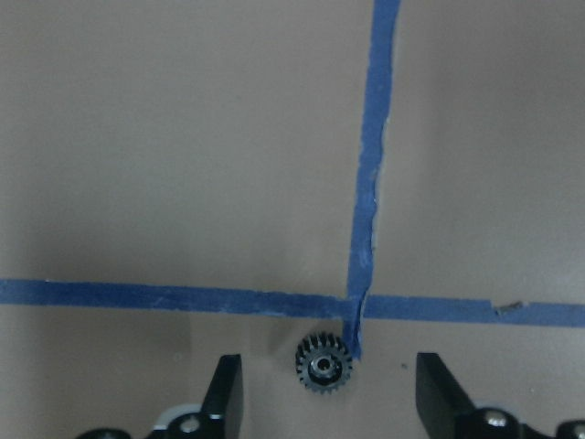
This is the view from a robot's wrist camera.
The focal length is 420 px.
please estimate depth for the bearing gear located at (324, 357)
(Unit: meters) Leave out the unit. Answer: 0.167
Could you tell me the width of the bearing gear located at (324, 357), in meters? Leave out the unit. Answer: 0.022
